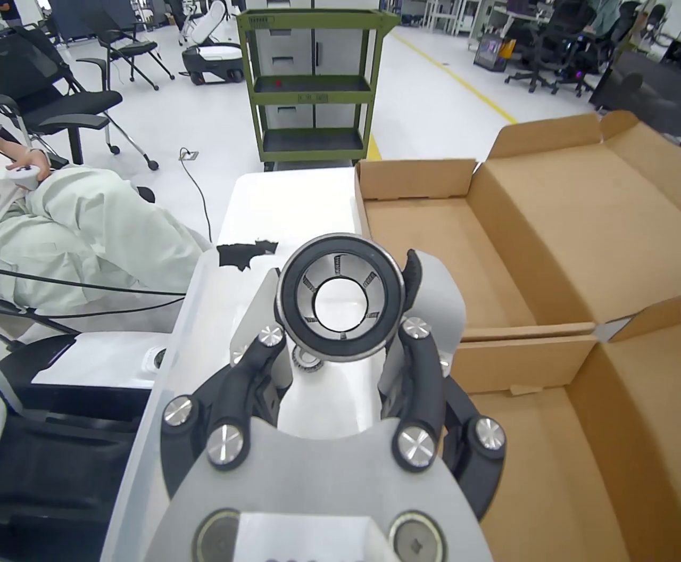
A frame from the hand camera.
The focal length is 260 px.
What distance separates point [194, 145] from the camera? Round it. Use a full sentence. Point [194, 145] appears at a camera distance of 176cm.
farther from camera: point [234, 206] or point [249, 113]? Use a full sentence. From the camera's viewpoint, the farther of point [234, 206] and point [249, 113] is point [249, 113].
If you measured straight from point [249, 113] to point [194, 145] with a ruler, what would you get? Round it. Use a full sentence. The 3D distance between point [249, 113] and point [194, 145] comes to 60cm.
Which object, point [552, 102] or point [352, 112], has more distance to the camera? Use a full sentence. Depth comparison of point [552, 102] and point [352, 112]: the farther is point [552, 102].
